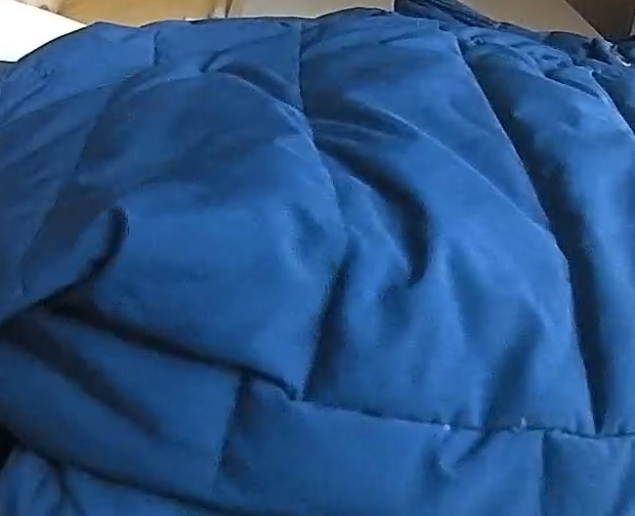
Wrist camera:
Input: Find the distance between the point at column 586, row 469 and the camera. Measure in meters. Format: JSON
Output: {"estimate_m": 0.083}
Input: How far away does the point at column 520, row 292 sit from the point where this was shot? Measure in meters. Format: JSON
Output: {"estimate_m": 0.094}
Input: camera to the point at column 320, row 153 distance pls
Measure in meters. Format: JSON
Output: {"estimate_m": 0.112}
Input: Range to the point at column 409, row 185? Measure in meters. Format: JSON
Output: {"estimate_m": 0.104}
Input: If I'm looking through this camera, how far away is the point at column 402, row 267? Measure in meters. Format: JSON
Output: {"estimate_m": 0.092}
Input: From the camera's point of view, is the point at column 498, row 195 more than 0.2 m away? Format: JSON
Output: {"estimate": false}
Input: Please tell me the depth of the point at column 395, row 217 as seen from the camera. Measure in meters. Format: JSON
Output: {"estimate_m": 0.100}
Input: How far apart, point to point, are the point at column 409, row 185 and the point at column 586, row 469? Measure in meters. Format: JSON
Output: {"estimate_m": 0.055}
